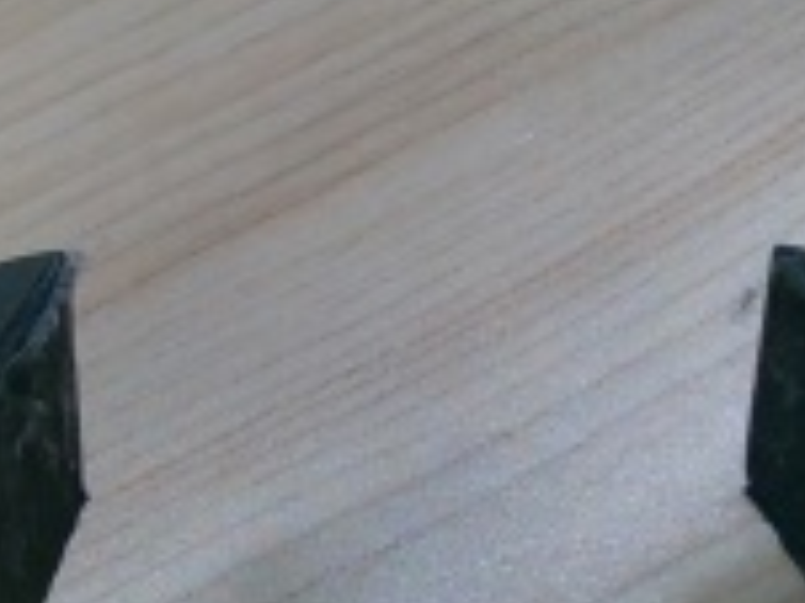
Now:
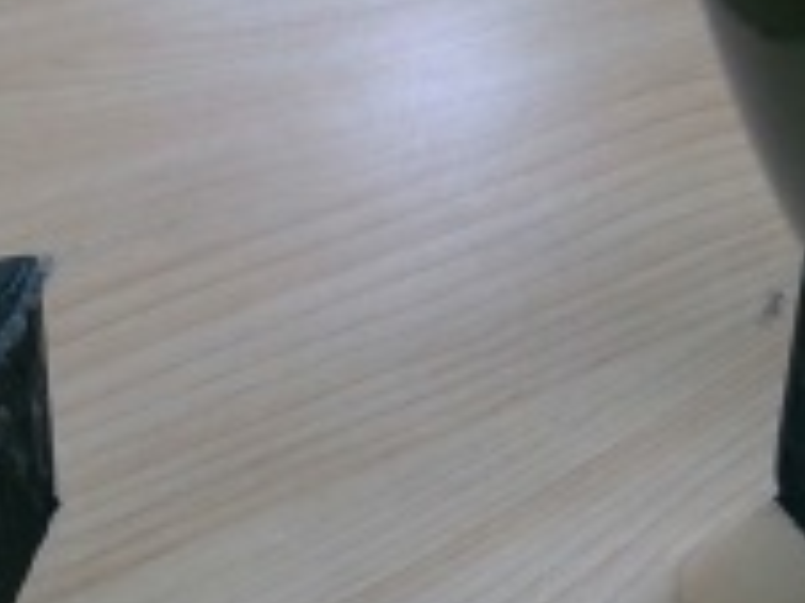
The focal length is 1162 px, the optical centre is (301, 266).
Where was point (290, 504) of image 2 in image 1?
[538, 92]
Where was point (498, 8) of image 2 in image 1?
out of view
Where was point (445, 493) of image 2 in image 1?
[767, 62]
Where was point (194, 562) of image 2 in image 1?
[408, 181]
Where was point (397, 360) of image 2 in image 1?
out of view
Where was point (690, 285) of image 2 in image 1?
out of view
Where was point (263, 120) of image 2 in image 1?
out of view
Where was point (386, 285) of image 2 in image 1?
out of view
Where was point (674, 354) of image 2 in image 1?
out of view
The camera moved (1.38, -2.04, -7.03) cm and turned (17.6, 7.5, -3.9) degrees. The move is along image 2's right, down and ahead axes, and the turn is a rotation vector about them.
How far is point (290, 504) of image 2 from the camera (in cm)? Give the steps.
Match in image 1: (538, 92)
Lens distortion: small
With the camera's turn undone = (538, 92) rotated by (-17.6, -7.5, 3.9) degrees = (381, 463)
Shift in x = 381 - 290 = 91 px
Pixels from centre = 381 - 301 = 80 px
Depth = (focal length * move right - pixels from centre * move ahead) / shift = (1162 * 1.38 - 80 * (-7.03)) / 91 = (1603.56 - (-562.4)) / 91 = 2165.96 / 91 = 23.8 cm
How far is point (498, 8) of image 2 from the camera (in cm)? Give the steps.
Match in image 1: out of view, so can't triangulate
Depth by eye: about 37.8 cm
